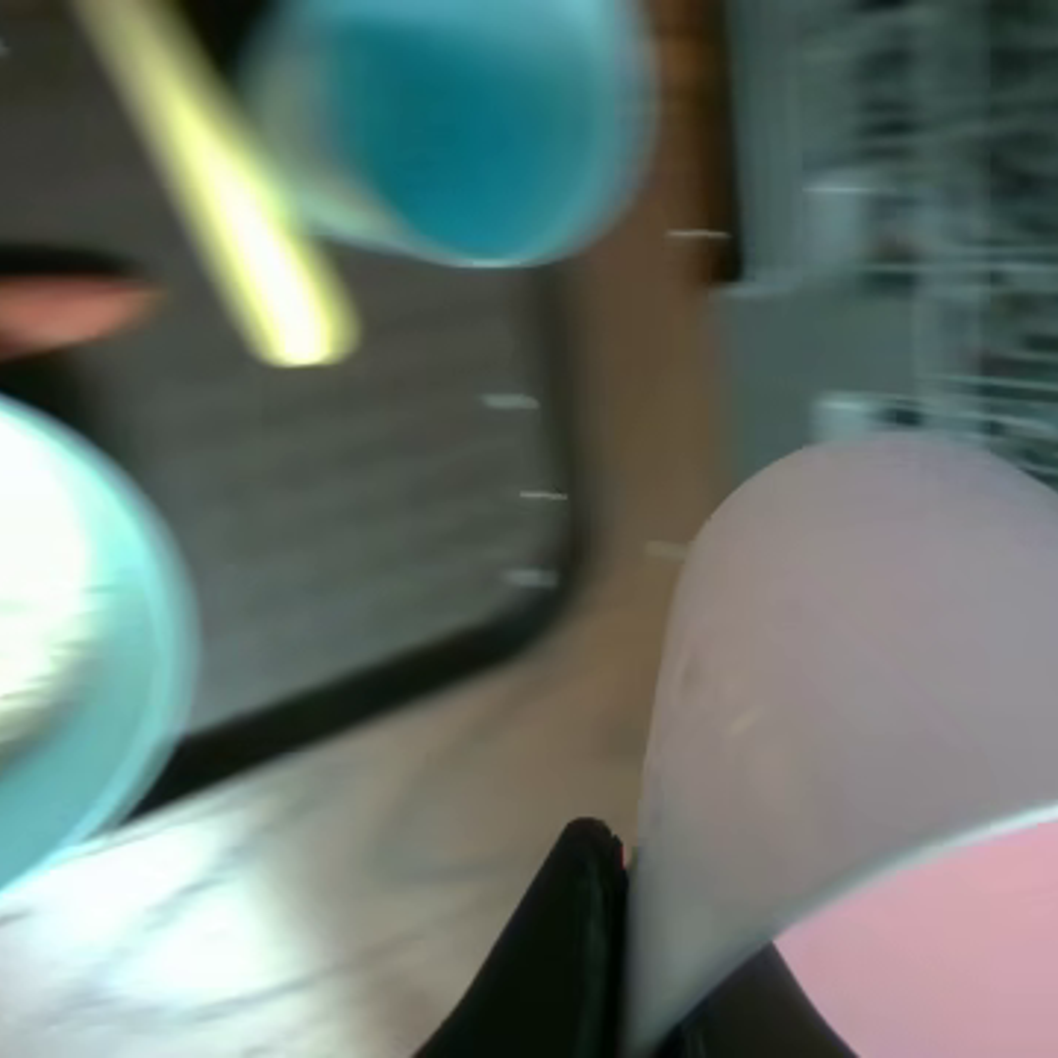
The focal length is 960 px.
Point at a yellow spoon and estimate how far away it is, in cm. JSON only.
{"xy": [283, 295], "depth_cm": 26.0}
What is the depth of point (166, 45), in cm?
23.2
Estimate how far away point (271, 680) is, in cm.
28.4
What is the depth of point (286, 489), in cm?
27.5
